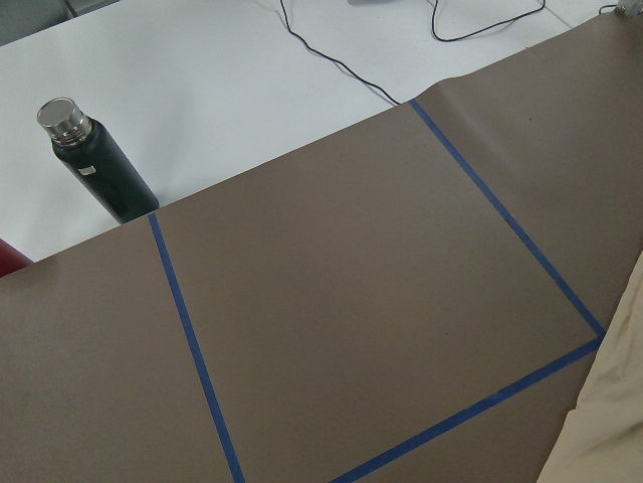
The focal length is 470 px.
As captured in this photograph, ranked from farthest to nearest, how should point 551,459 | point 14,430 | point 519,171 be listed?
point 519,171
point 14,430
point 551,459

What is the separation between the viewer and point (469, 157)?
0.618m

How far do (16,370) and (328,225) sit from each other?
403mm

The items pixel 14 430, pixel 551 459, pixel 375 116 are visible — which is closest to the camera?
pixel 551 459

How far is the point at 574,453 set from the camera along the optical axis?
1.436 ft

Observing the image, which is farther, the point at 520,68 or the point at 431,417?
the point at 520,68

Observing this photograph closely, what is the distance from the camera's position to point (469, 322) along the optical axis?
0.512 m

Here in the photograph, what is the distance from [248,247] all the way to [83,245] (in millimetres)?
223

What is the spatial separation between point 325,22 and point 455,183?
0.533 meters

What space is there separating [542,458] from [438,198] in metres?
0.307

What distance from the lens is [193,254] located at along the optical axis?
0.591 m

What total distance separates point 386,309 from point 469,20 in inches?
26.24

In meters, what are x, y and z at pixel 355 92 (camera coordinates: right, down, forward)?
(0.060, -0.275, 0.844)

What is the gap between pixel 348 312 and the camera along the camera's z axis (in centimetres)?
53.2

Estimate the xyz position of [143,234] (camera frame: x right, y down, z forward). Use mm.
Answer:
(-235, -12, 614)

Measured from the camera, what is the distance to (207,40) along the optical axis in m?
0.957

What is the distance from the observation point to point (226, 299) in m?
0.556

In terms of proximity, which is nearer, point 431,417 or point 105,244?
point 431,417

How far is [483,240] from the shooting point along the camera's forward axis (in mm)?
557

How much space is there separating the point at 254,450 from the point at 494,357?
265 millimetres

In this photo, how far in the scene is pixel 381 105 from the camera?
2.700ft

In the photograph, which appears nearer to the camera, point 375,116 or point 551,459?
point 551,459

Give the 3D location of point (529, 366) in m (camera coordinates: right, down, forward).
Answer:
(0.215, 0.126, 0.482)
